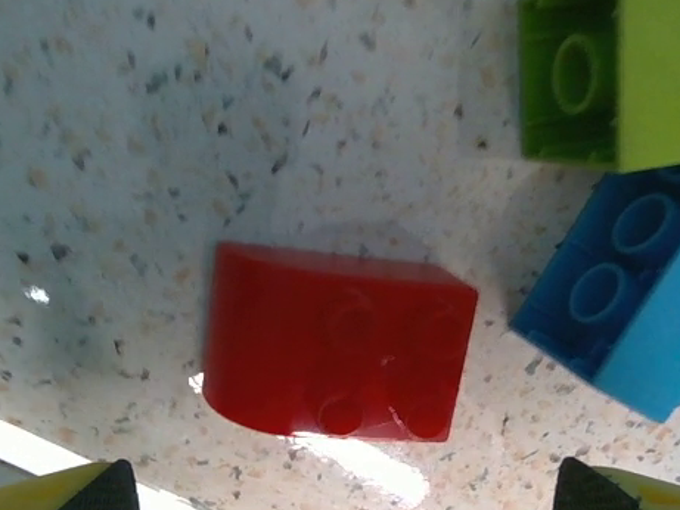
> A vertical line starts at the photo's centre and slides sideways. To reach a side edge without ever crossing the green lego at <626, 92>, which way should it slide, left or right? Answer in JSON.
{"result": "left"}
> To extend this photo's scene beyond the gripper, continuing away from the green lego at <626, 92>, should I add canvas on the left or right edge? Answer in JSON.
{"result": "left"}
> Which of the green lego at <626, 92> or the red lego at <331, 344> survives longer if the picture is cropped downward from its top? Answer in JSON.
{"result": "the red lego"}
